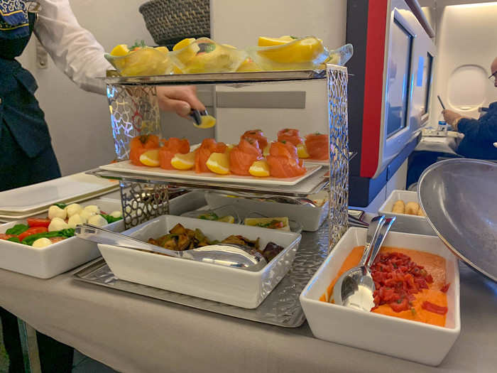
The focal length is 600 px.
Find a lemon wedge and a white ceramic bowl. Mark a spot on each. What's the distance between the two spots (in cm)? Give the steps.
Lemon wedge: pixel (274, 40), depth ≈ 83.0 cm
White ceramic bowl: pixel (203, 272), depth ≈ 79.5 cm
Offset in the image plane ≈ 33.2 cm
Depth offset = 83.0 - 79.5 = 3.5 cm
Straight-line distance = sqrt(offset in the image plane^2 + depth offset^2) = sqrt(33.2^2 + 3.5^2) = 33.4 cm
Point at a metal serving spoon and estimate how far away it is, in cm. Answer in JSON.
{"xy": [197, 253], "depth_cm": 83.5}
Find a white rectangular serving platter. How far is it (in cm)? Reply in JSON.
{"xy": [206, 175], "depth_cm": 89.1}
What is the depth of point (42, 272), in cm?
89.5
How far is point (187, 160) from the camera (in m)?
0.948
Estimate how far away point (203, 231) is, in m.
0.983
